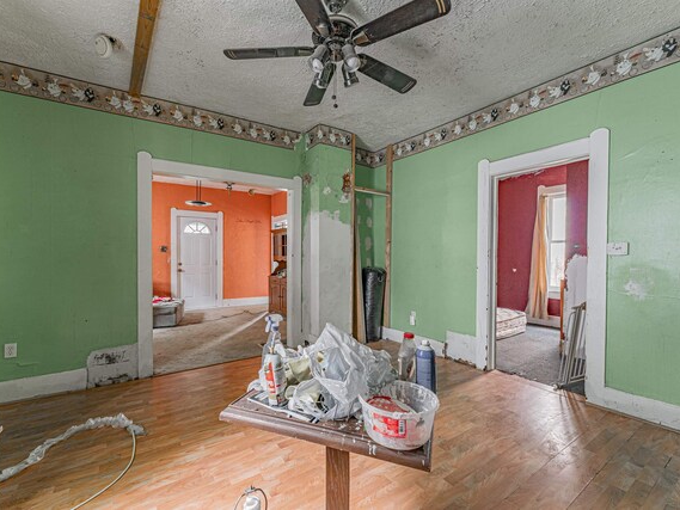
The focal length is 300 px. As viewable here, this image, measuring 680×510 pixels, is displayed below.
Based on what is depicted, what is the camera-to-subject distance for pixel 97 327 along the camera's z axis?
2735 mm

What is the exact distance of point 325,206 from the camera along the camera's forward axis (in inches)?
143

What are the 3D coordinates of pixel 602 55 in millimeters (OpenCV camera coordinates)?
(2014, -1527, 2312)

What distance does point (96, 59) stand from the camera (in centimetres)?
235

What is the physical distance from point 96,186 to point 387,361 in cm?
306

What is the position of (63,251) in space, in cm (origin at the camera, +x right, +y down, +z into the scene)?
(-242, -3, 262)

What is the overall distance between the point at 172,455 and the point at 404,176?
3676 millimetres

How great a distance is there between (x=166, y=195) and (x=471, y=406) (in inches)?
266

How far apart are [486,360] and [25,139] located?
464 cm

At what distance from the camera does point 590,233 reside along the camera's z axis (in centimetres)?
243

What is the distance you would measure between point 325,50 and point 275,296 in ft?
15.8

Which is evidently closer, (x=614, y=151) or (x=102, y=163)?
(x=614, y=151)

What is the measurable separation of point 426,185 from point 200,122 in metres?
2.69

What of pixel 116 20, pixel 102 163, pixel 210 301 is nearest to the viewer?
pixel 116 20

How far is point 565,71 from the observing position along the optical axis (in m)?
2.51

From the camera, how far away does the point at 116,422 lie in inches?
82.5

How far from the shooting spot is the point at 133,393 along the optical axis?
8.42 feet

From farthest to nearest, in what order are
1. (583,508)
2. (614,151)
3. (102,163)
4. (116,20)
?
(102,163)
(614,151)
(116,20)
(583,508)

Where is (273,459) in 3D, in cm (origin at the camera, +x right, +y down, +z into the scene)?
(-39, 121, 177)

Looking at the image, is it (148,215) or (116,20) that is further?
(148,215)

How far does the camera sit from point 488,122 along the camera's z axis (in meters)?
3.09

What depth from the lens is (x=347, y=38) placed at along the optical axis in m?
1.72

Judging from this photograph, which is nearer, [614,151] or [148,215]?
[614,151]
